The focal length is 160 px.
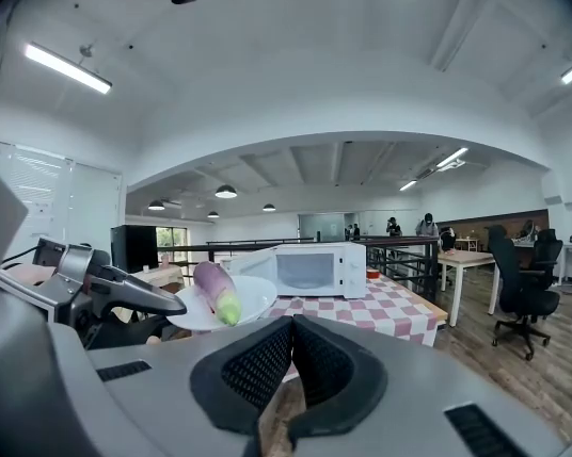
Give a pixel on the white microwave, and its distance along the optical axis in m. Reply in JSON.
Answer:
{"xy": [313, 270], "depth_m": 0.784}

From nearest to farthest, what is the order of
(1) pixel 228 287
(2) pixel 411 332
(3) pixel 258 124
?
(1) pixel 228 287 < (2) pixel 411 332 < (3) pixel 258 124

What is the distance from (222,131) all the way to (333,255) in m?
2.12

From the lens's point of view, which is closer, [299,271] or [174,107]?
[299,271]

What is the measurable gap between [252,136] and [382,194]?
17.388 ft

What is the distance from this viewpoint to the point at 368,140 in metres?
1.60

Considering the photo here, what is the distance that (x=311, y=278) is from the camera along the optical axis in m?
0.79

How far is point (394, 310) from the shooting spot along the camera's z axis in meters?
0.50

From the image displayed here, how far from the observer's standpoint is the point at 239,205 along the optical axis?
248.75 inches

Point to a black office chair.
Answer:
(521, 287)

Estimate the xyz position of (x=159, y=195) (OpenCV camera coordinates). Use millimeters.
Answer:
(-4372, -1171, 4775)

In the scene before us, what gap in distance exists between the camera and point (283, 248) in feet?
2.52

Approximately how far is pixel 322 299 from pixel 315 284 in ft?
0.31

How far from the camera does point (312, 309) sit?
2.013 feet

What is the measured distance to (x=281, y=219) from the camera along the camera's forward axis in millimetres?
6048

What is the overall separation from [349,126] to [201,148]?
1884 mm

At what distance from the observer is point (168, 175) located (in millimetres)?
2252

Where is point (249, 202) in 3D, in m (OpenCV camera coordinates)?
(-1.484, -1.036, 6.398)

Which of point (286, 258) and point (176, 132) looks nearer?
point (286, 258)

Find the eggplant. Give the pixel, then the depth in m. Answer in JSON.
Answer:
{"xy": [213, 289], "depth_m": 0.170}

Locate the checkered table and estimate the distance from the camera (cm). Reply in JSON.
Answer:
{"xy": [393, 310], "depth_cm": 50.8}

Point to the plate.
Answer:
(249,297)
